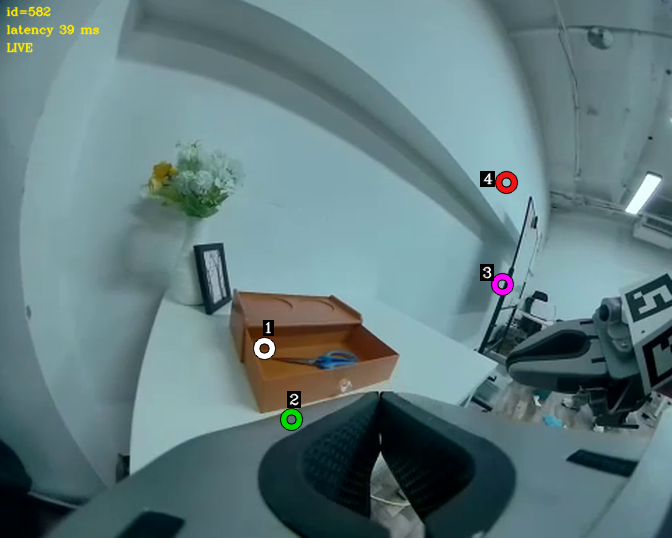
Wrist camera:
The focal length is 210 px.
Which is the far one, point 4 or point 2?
Point 4.

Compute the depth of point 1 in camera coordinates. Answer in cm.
37.3 centimeters.

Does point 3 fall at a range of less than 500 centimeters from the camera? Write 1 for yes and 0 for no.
1

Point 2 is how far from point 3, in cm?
317.1 centimeters.

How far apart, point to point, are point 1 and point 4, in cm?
197.3 centimeters.

